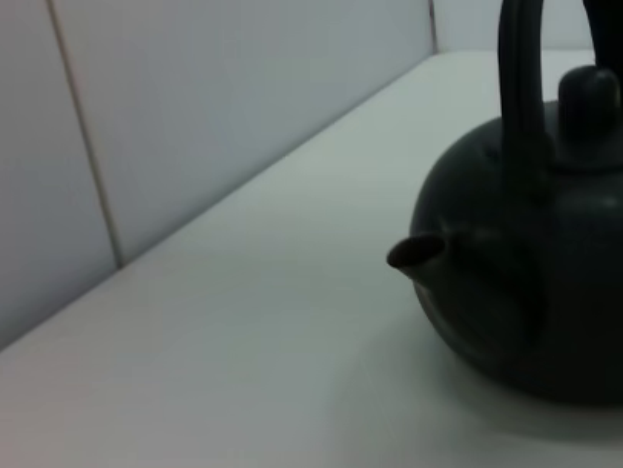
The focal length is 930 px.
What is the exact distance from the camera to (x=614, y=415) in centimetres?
31.7

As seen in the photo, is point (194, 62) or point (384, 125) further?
point (384, 125)

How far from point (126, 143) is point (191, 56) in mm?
68

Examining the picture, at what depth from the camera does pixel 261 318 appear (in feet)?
1.372

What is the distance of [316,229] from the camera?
1.627 feet

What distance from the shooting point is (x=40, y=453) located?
352 mm

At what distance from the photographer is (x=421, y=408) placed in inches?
13.31

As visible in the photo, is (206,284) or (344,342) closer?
(344,342)

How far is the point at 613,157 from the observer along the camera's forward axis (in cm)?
29.5

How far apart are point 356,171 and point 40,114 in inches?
7.76

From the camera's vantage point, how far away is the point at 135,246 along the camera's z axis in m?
0.505

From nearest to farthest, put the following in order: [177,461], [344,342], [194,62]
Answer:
[177,461], [344,342], [194,62]

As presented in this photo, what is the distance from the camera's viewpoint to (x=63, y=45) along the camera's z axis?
44.7 centimetres

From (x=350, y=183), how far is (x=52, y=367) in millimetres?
212

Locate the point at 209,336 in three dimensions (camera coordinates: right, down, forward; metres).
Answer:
(-0.044, 0.045, 0.410)

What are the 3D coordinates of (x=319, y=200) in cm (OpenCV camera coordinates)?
(0.5, -1.9, 53.3)

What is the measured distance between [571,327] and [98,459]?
0.572 ft

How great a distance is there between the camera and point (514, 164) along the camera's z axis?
0.294 m

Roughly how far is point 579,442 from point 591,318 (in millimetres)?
46

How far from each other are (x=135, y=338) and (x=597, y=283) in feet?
0.710

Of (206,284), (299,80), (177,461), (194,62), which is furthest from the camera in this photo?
(299,80)

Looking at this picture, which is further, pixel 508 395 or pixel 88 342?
pixel 88 342

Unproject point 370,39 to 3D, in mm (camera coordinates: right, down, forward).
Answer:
(44, -145, 691)
